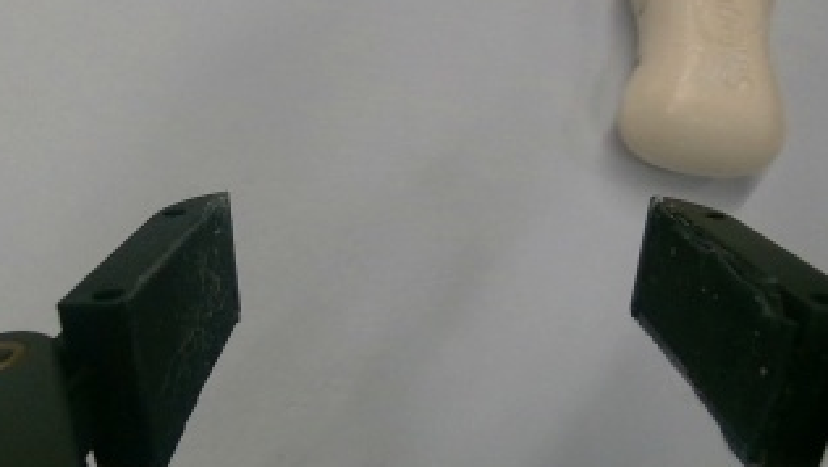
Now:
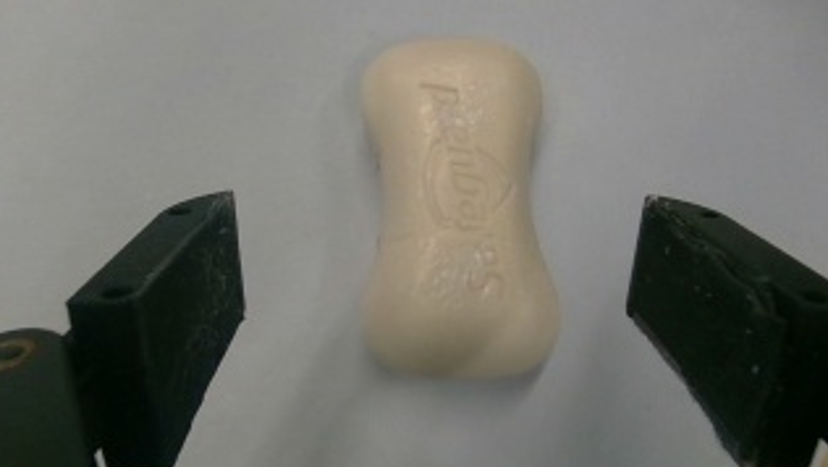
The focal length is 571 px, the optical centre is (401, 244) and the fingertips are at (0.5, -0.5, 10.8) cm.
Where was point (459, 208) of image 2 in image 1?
[721, 30]
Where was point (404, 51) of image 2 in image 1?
out of view
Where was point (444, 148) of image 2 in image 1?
out of view
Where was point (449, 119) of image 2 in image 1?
out of view
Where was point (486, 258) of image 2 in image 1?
[740, 66]
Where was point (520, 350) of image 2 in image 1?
[752, 145]
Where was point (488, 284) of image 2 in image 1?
[742, 85]
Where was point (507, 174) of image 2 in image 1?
[759, 13]
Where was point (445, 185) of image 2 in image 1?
[710, 12]
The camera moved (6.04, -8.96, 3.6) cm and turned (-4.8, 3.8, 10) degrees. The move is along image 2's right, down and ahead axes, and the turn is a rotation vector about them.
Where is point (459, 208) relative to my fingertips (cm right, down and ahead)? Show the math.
In image 1: (721, 30)
Lens distortion: small
Corrected for the turn = (721, 30) rotated by (4.8, -3.8, -10) degrees = (639, -68)
Shift in y = -68 - 208 = -276 px
Pixels from centre = -68 - 244 = -312 px
Depth = (focal length · move down - pixels from centre · move ahead) / shift = (571 · (-8.96) - (-312) · 3.6) / (-276) = (-5116.16 - (-1123.2)) / (-276) = -3992.96 / (-276) = 14.5 cm
Right of the camera = (x - centre x) · depth / focal length = (459 - 401) · 14.5 / 571 = 1.5 cm
Down from the camera = (y - centre y) · depth / focal length = (208 - 244) · 14.5 / 571 = -0.9 cm
From the fingertips = (right, down, depth) - fingertips = (1.5, -0.9, 14.5) - (0.5, -0.5, 10.8) = (1.0, -0.4, 3.7) cm
Between the fingers? no
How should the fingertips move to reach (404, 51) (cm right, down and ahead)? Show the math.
In image 1: out of view, so can't triangulate
Estimated depth ≈ 15.6 cm
Right of the camera = (x - centre x) · depth / focal length = (404 - 401) · 15.6 / 571 = 0.1 cm
Down from the camera = (y - centre y) · depth / focal length = (51 - 244) · 15.6 / 571 = -5.3 cm
From the fingertips = (right, down, depth) - fingertips = (0.1, -5.3, 15.6) - (0.5, -0.5, 10.8) = (-0.4, -4.8, 4.8) cm
Between the fingers? no
